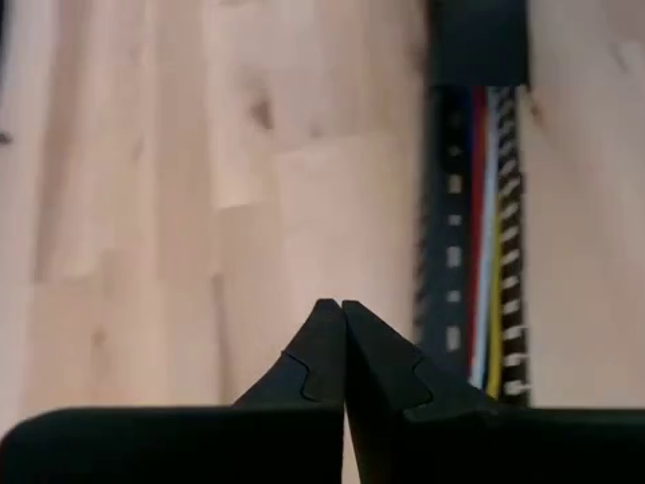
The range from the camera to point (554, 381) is twenty-five centimetres.
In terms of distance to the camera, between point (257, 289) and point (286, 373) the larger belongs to point (257, 289).
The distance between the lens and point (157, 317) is twenty-seven centimetres.
